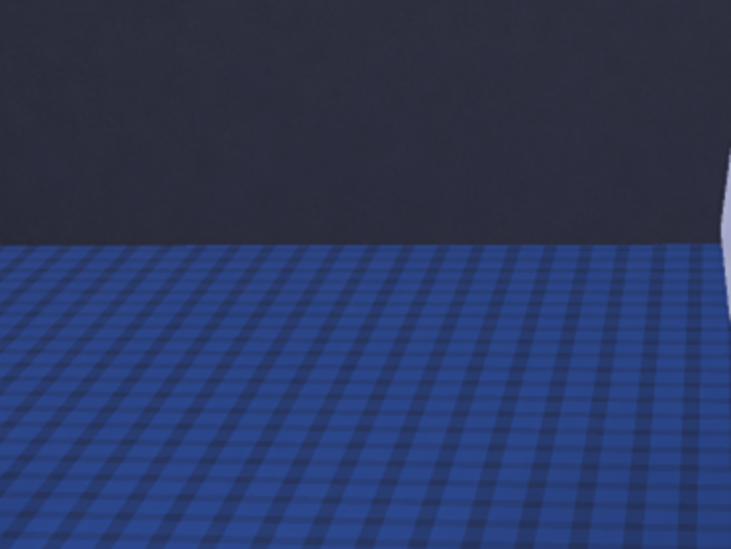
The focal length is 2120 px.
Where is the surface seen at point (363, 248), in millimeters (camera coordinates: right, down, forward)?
(-1, -11, 920)

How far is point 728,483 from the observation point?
64.8 cm

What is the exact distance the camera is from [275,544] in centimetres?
62.0

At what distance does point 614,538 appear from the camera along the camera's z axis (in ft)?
2.009

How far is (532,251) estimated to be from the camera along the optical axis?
2.960ft

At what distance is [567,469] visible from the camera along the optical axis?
66.5cm

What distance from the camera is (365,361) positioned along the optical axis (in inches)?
30.47

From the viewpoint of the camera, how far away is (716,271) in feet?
2.828

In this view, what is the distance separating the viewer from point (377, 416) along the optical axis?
71.8 centimetres

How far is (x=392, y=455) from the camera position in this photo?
683 millimetres
